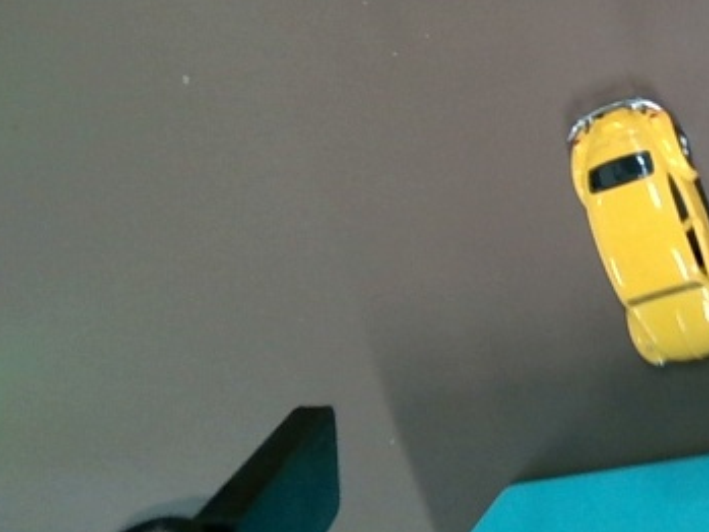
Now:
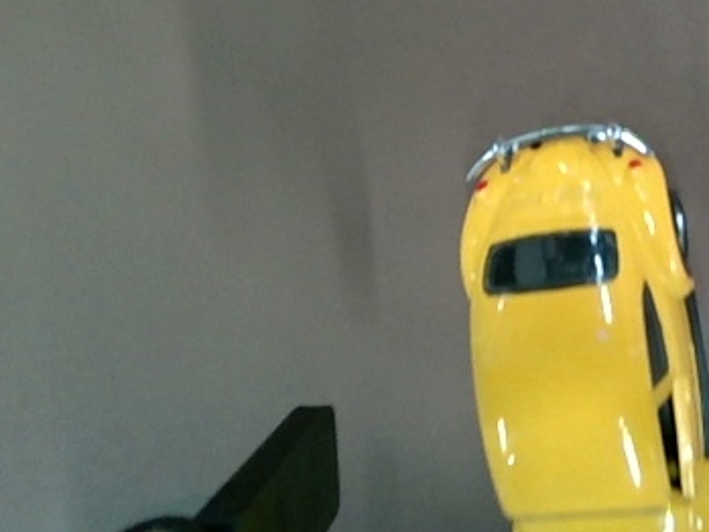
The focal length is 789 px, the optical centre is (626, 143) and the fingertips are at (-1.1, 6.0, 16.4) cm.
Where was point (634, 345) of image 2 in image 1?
[668, 205]
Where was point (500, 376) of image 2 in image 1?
[607, 236]
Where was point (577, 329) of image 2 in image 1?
[639, 204]
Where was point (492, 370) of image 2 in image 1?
[602, 233]
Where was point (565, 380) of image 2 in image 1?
[638, 229]
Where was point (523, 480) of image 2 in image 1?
[628, 285]
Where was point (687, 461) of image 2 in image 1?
[708, 259]
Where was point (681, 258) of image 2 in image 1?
[687, 160]
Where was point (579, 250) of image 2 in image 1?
[632, 164]
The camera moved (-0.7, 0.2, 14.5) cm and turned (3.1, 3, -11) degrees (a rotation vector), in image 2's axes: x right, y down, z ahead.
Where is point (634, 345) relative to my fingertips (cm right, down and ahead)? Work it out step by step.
Same point in image 1: (668, 205)
Lens distortion: small
Corrected for the turn = (668, 205) rotated by (-3.1, -3, 11) degrees = (610, 251)
Parallax in y = 251 - 345 = -94 px
Pixels from centre = 251 - 143 = 108 px
Depth = (focal length * move down - pixels from centre * move ahead) / parallax = (789 * 0.2 - 108 * 14.5) / (-94) = (157.8 - 1566) / (-94) = -1408.2 / (-94) = 15.0 cm
Right of the camera = (x - centre x) * depth / focal length = (634 - 626) * 15.0 / 789 = 0.2 cm
Down from the camera = (y - centre y) * depth / focal length = (345 - 143) * 15.0 / 789 = 3.8 cm
From the fingertips = (right, down, depth) - fingertips = (0.2, 3.8, 15.0) - (-1.1, 6.0, 16.4) = (1.3, -2.2, -1.4) cm
Between the fingers? no
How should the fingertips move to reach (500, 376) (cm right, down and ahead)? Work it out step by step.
Same point in image 1: (607, 236)
Lens distortion: small
Corrected for the turn = (607, 236) rotated by (-3.1, -3, 11) degrees = (544, 270)
Parallax in y = 270 - 376 = -106 px
Pixels from centre = 270 - 143 = 127 px
Depth = (focal length * move down - pixels from centre * move ahead) / parallax = (789 * 0.2 - 127 * 14.5) / (-106) = (157.8 - 1841.5) / (-106) = -1683.7 / (-106) = 15.9 cm
Right of the camera = (x - centre x) * depth / focal length = (500 - 626) * 15.9 / 789 = -2.5 cm
Down from the camera = (y - centre y) * depth / focal length = (376 - 143) * 15.9 / 789 = 4.7 cm
From the fingertips = (right, down, depth) - fingertips = (-2.5, 4.7, 15.9) - (-1.1, 6.0, 16.4) = (-1.4, -1.3, -0.5) cm
Between the fingers? maybe
